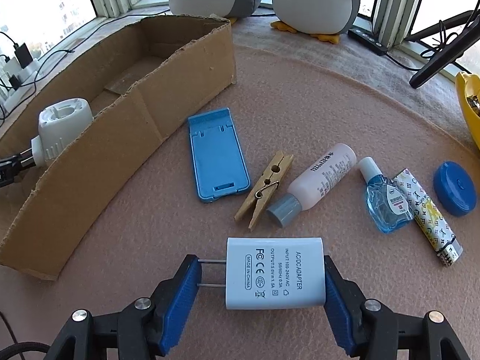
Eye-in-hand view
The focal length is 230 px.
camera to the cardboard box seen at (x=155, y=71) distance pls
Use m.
0.119 m
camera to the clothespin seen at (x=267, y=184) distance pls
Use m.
0.148 m
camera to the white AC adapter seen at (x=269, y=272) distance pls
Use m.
0.100 m
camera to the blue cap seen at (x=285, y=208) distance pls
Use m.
0.132 m
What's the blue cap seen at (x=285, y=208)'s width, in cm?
1.9 cm
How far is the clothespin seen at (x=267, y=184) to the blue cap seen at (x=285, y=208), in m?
0.024 m
